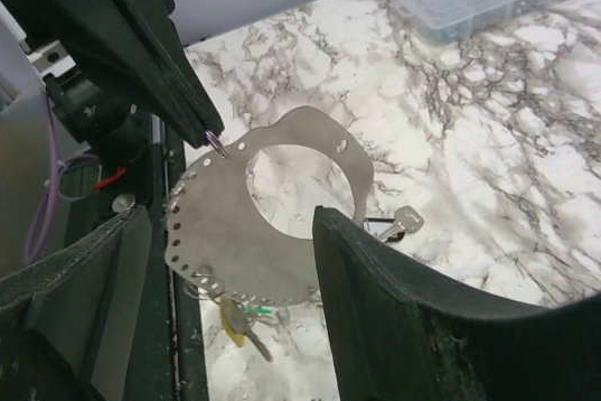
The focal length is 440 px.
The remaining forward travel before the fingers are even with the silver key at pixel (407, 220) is 0.137 m.
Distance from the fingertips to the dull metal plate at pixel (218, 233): 0.054 m.
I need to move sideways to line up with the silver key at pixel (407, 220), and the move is 0.156 m to the right.
